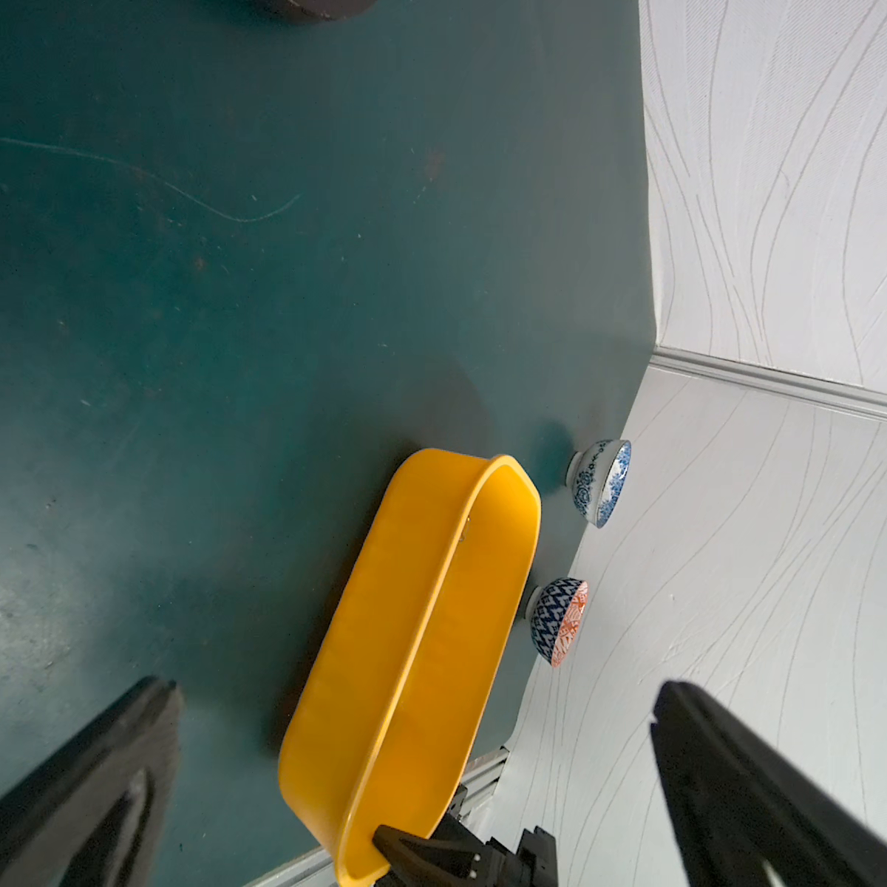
fingertips → the yellow storage box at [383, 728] (cm): 17.1
